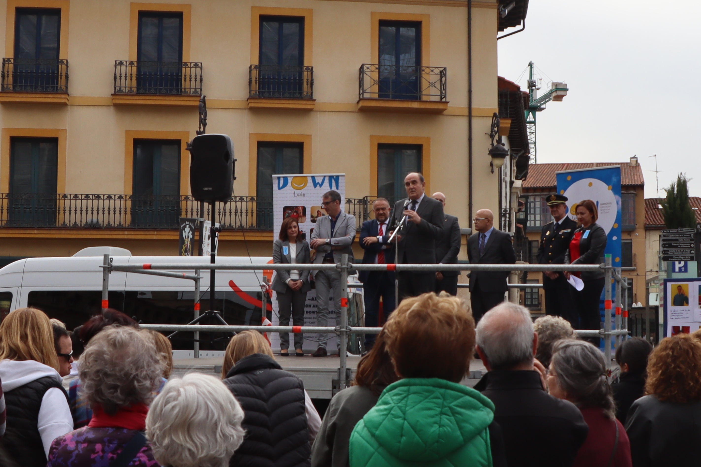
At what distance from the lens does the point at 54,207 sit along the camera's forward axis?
29348mm

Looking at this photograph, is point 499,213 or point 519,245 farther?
point 519,245

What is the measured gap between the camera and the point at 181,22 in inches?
1172

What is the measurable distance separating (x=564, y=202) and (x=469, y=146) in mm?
18434

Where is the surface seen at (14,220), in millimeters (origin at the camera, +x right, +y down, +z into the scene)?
(-9294, -376, 29191)

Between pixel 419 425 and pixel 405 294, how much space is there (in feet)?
23.5

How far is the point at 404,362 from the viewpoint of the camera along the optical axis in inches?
155

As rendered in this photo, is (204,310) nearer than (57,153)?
Yes

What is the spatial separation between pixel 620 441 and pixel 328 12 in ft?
83.8

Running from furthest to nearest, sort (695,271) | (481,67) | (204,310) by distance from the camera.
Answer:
(481,67) → (695,271) → (204,310)

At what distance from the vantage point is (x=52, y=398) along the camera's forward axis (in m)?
5.25

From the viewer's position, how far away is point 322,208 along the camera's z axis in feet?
41.0

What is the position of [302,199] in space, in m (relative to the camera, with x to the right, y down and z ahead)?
(-0.78, -0.57, 17.02)

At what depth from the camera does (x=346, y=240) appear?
11760 mm

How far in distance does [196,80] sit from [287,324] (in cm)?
1845

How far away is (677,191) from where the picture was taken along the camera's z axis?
2329 inches

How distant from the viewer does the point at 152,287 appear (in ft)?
46.2

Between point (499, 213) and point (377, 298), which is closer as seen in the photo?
point (377, 298)

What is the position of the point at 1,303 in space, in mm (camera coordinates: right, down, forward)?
(-5294, 1059, 16033)

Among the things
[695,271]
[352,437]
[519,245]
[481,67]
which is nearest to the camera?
[352,437]

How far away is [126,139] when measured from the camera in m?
29.5

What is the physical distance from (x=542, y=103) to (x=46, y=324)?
48987 millimetres

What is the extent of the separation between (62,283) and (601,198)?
799 centimetres
